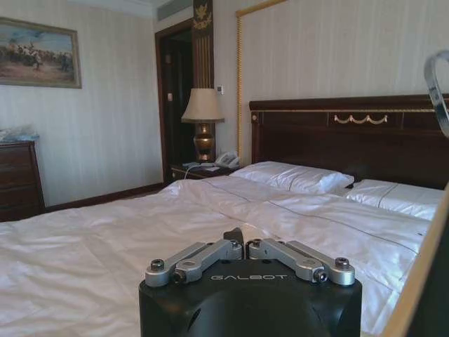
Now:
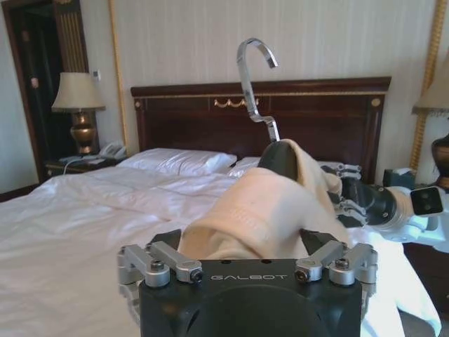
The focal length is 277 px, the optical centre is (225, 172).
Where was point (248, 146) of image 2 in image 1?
[369, 167]
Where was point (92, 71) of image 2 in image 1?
[217, 87]
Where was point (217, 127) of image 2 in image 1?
[335, 144]
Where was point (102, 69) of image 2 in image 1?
[225, 85]
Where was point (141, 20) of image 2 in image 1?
[266, 37]
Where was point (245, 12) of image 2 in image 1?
[380, 21]
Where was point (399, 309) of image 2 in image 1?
out of view
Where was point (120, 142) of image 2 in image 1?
[234, 152]
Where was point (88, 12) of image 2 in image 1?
[219, 34]
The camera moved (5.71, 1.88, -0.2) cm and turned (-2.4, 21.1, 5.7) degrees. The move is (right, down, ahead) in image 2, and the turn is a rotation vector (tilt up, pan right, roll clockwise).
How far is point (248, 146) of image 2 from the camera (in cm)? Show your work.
Match in image 1: (369, 167)
Lens distortion: small
Without the rotation = (369, 167) rotated by (2.4, -21.1, -5.7) degrees = (255, 148)
Parallax in x = 255 - 248 = 7 px, too small to triangulate
Depth ~ 207.5 cm
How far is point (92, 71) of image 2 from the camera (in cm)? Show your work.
Match in image 1: (217, 87)
Lens distortion: small
Without the rotation = (217, 87) rotated by (2.4, -21.1, -5.7) degrees = (98, 72)
Parallax in x = 98 - 92 = 6 px, too small to triangulate
Depth ~ 260.8 cm
